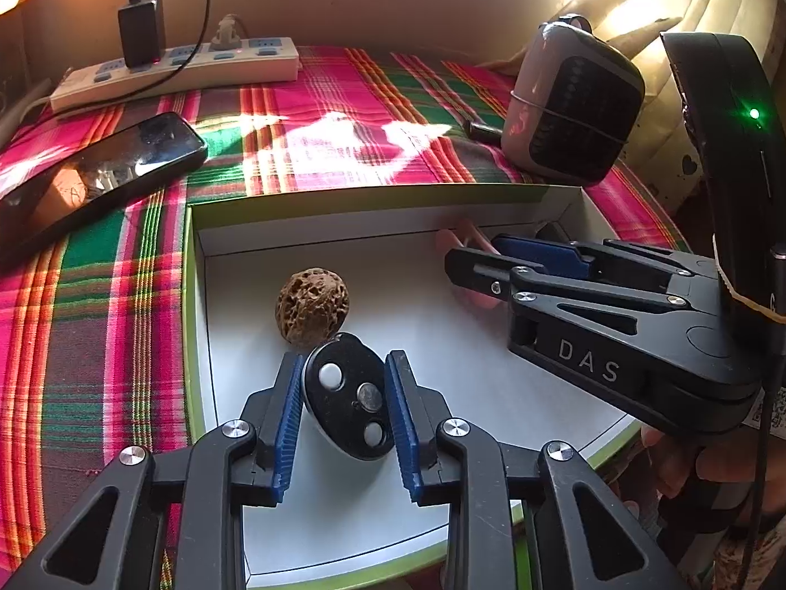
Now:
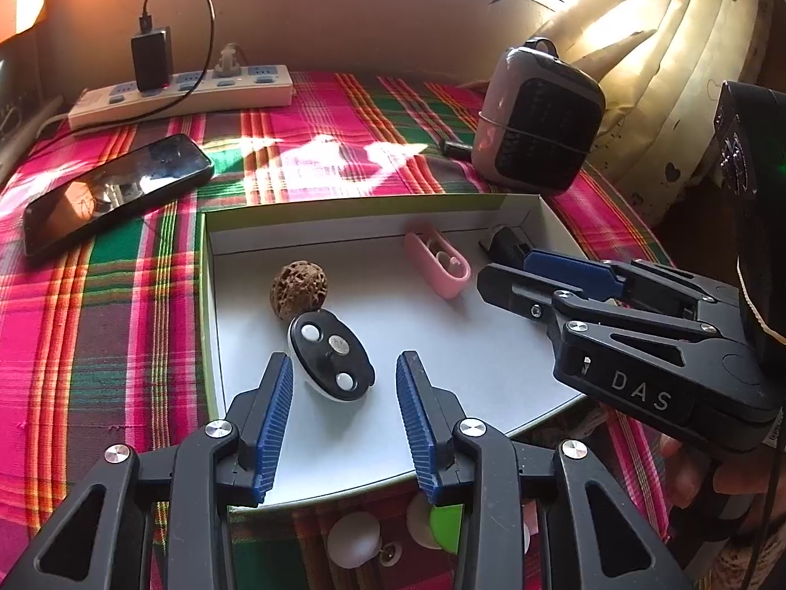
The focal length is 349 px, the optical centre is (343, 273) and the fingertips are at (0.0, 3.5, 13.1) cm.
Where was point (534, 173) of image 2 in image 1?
[569, 162]
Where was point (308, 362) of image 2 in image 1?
[325, 416]
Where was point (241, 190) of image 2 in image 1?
[240, 175]
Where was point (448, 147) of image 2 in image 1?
[474, 129]
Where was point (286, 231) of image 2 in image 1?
[294, 226]
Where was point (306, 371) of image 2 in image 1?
[322, 427]
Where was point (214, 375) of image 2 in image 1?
[204, 410]
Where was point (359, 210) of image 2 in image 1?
[380, 202]
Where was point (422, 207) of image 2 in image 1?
[454, 198]
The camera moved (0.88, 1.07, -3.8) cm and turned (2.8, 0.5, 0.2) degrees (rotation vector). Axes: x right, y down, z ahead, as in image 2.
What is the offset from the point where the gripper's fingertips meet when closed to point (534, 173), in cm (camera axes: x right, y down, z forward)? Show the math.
In image 1: (569, 162)
Lens distortion: too large to triangulate
Depth ≈ 27.4 cm
Right of the camera ≈ 17.4 cm
Down from the camera ≈ -9.1 cm
From the fingertips = (right, down, depth) - fingertips = (17.4, -9.1, 27.4) - (0.0, 3.5, 13.1) = (17.4, -12.6, 14.3) cm
Between the fingers? no
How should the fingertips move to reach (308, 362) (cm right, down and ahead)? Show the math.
In image 1: (325, 416)
Lens distortion: small
Corrected for the turn = (325, 416) rotated by (-2.8, -0.5, -0.2) degrees = (322, 436)
Shift in y = 436 - 362 = 74 px
Pixels from centre = 436 - 273 = 163 px
Depth = (focal length · move down - pixels from centre · move ahead) / shift = (349 · 1.07 - 163 · (-3.8)) / 74 = (373.43 - (-619.4)) / 74 = 992.83 / 74 = 13.4 cm
Right of the camera = (x - centre x) · depth / focal length = (308 - 343) · 13.4 / 349 = -1.3 cm
Down from the camera = (y - centre y) · depth / focal length = (362 - 273) · 13.4 / 349 = 3.4 cm
From the fingertips = (right, down, depth) - fingertips = (-1.3, 3.4, 13.4) - (0.0, 3.5, 13.1) = (-1.3, -0.1, 0.3) cm
Between the fingers? yes
